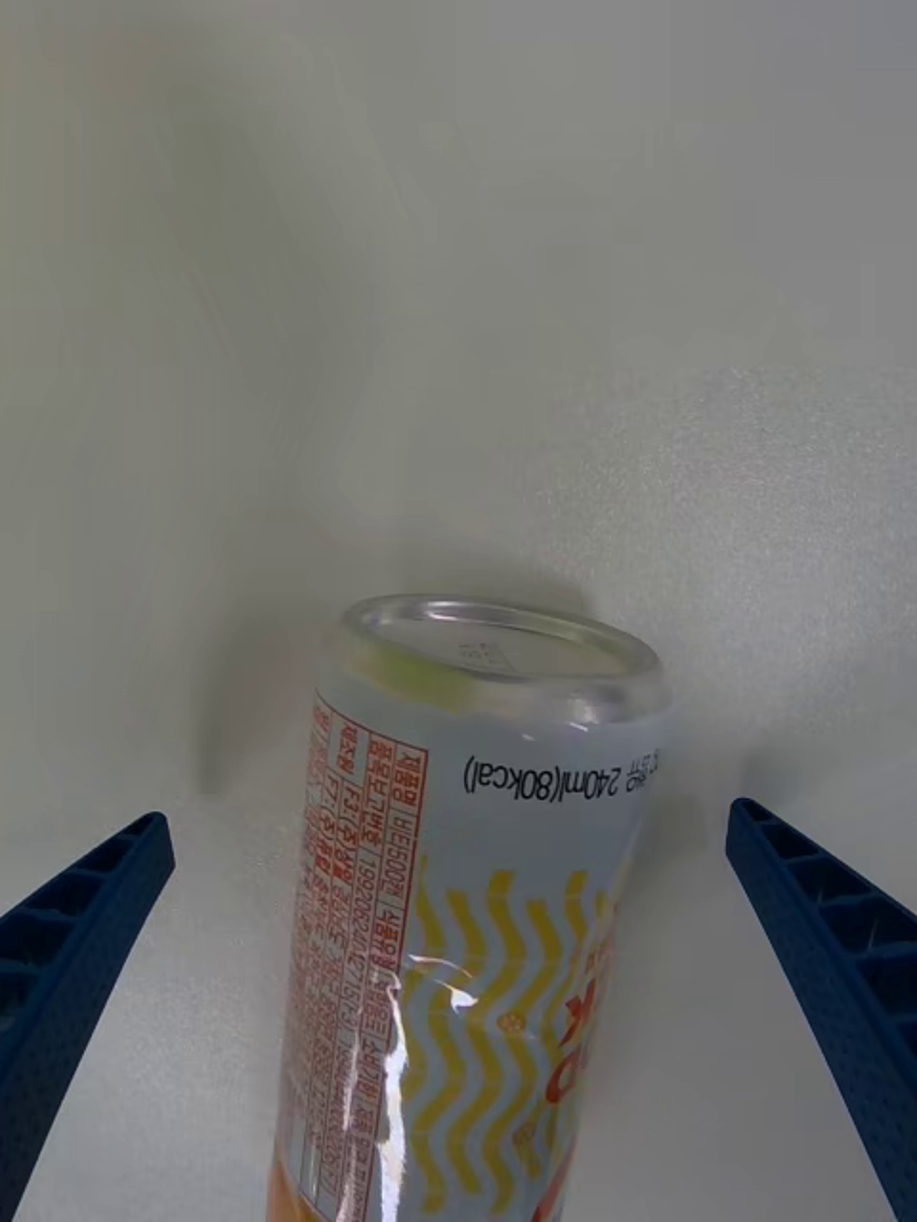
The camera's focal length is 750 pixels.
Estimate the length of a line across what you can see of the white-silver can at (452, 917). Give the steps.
True span ~ 4.5 cm
Edges: (297, 902), (611, 934)
Span in pixels = sqrt((611 - 297)**2 + (934 - 902)**2) = 316 px
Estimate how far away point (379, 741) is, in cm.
9.4
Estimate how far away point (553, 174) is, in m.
0.123
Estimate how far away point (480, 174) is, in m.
0.123
